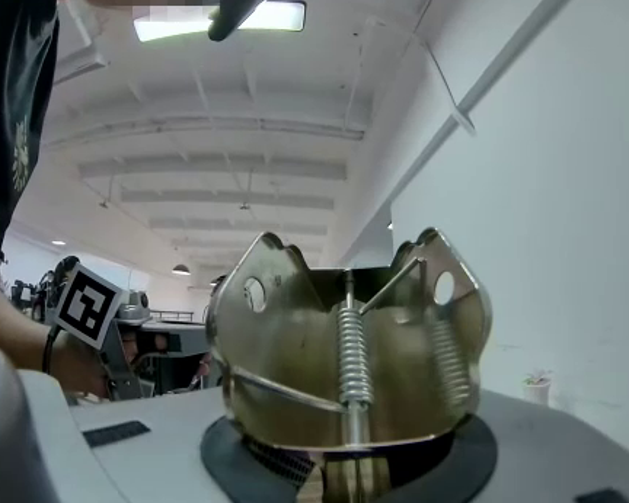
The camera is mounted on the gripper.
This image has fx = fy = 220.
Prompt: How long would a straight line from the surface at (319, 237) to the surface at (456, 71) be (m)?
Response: 5.564

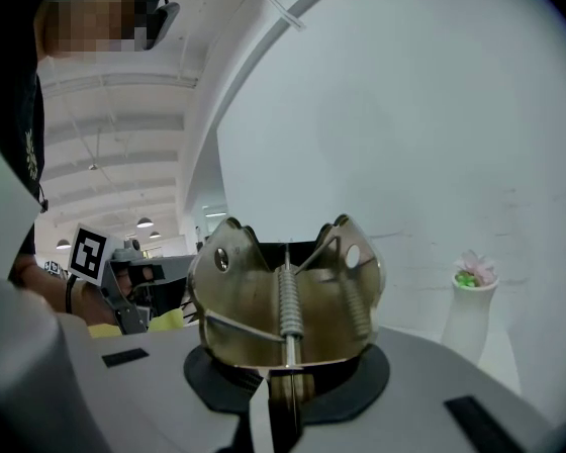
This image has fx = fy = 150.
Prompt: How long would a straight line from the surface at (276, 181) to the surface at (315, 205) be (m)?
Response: 0.243

